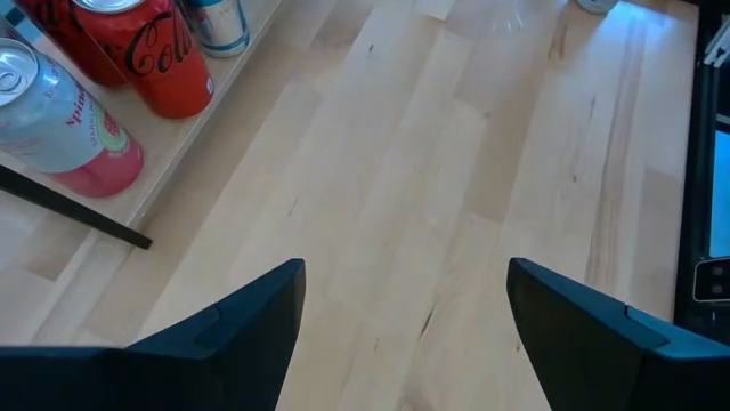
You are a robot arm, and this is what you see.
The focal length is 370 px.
1. Does the end effector have to travel left to line up with the red can at (x=138, y=27)? Reply YES or NO.
YES.
2. Given the gripper's current pointing direction, how far ahead of the fingertips is the red can at (x=138, y=27)? Measure in metres. No need to be exact.
Roughly 0.18 m.
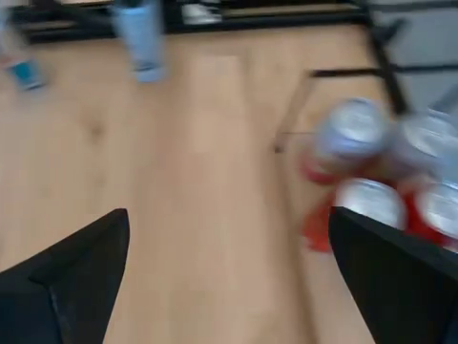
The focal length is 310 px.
3. Does the end effector have to travel left to line up with the can at (x=352, y=134)? Reply YES or NO.
NO.
4. Given the gripper's current pointing direction, how far ahead of the fingertips is the can at (x=352, y=134)? Measure in metres. No need to be exact.
Roughly 0.21 m.
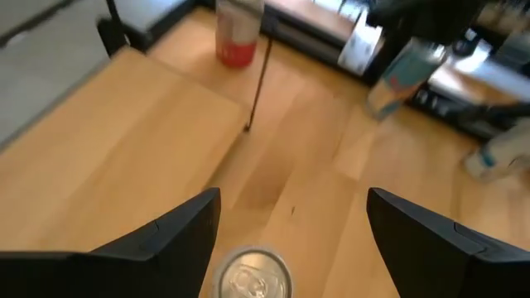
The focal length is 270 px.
5. Does the end effector have to travel left to line up with the red cola can? Reply YES or NO.
YES.
6. Given the gripper's current pointing direction, how far ahead of the fingertips is the red cola can? Measure in metres. No need to be exact.
Roughly 0.30 m.
